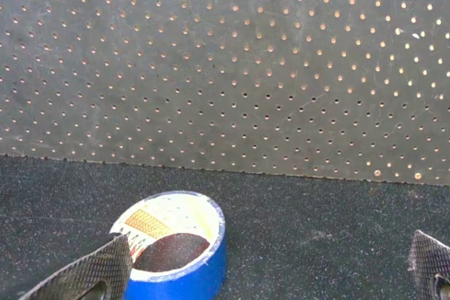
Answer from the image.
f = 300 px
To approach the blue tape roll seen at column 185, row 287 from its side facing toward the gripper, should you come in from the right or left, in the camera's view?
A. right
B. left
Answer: A. right
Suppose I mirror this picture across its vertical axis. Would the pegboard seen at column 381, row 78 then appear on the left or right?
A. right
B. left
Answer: B. left
